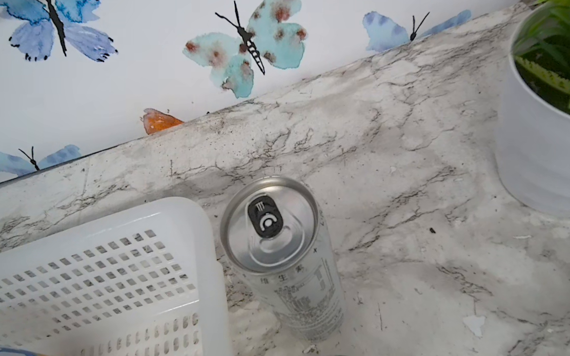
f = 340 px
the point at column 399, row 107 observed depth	0.393 m
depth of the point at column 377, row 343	0.264 m
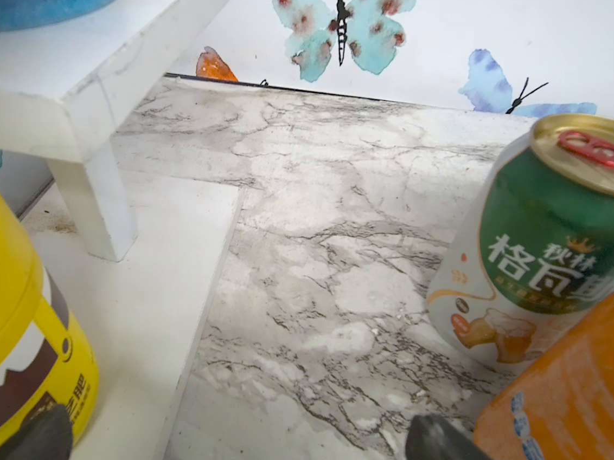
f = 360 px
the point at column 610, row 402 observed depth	0.123 m
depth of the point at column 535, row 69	0.419 m
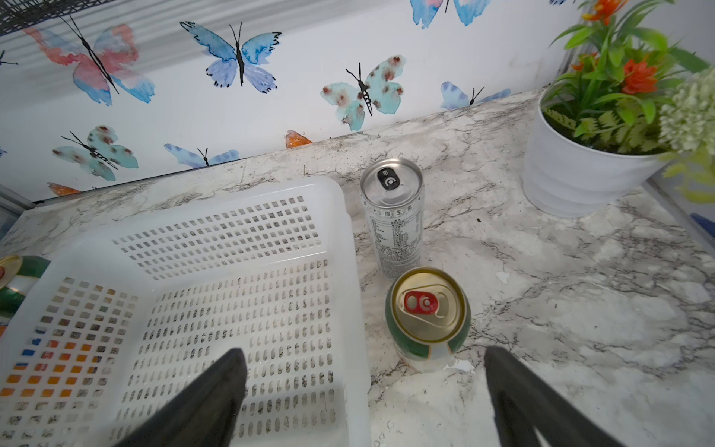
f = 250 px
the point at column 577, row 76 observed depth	0.241 m
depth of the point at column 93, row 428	0.274 m
